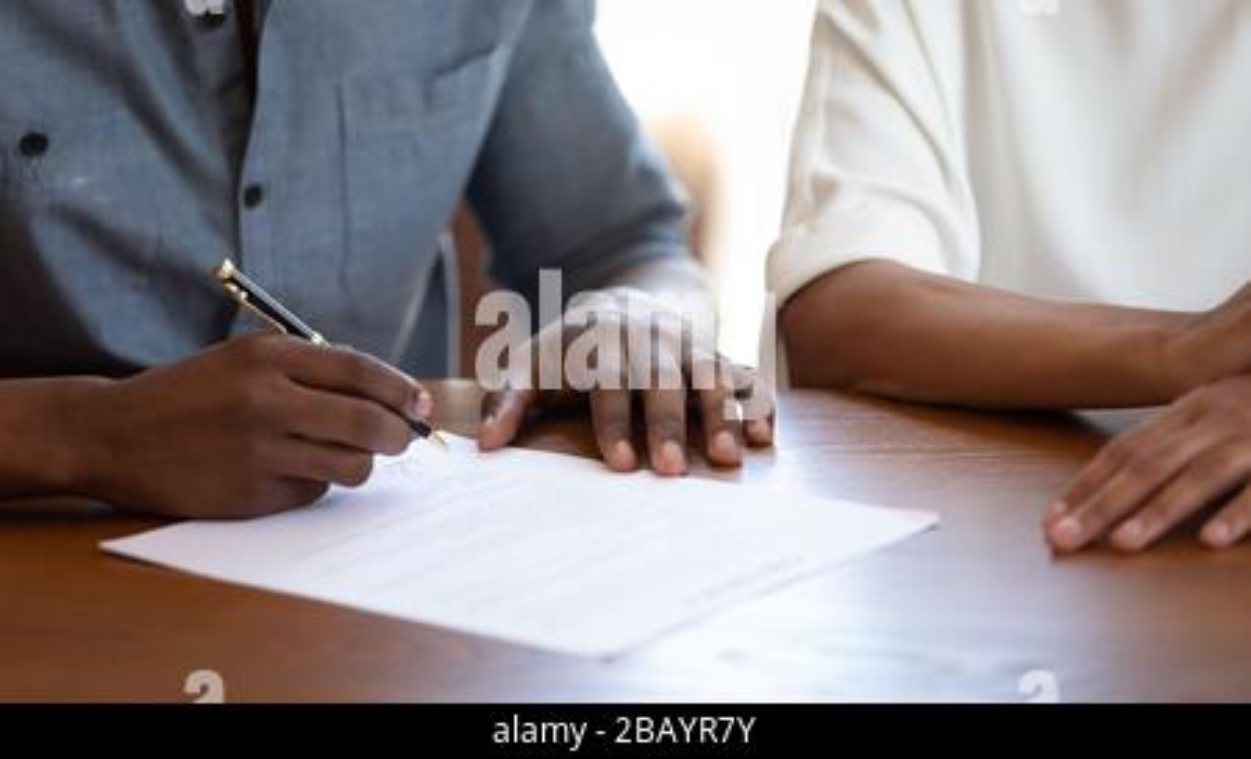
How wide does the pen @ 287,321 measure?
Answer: 0.01 metres
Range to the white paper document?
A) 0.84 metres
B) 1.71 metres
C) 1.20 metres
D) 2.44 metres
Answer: C)
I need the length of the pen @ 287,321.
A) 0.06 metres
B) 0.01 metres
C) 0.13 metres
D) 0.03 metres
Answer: C)
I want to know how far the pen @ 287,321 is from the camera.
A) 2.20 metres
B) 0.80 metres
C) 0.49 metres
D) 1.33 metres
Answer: D)
